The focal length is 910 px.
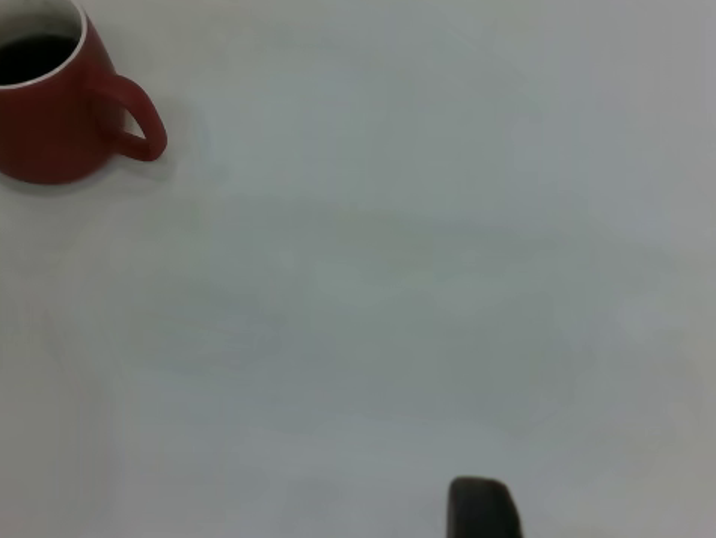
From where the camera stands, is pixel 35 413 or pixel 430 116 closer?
pixel 35 413

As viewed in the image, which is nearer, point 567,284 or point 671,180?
point 567,284

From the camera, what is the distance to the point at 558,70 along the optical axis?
0.624 m

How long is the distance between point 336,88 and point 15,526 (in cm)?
33.3

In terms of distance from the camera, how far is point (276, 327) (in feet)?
1.696

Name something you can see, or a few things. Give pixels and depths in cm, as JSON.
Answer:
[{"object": "cup", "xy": [27, 110], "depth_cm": 50.0}]

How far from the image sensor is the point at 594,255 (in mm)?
550

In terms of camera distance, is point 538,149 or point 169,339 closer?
point 169,339

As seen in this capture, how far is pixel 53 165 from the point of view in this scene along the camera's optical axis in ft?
1.779

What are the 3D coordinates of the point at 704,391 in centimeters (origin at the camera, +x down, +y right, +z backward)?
(6.7, 18.8, -50.7)

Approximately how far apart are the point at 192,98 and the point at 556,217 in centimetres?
24.6

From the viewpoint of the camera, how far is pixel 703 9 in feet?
2.155

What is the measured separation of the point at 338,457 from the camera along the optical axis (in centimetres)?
47.9

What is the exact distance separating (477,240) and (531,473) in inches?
5.71

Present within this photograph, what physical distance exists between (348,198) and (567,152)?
0.143m

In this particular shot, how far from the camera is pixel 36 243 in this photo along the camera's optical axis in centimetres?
54.0

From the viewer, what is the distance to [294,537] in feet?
1.502

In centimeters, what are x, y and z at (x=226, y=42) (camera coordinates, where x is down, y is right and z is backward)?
(-15.4, -8.9, -62.6)
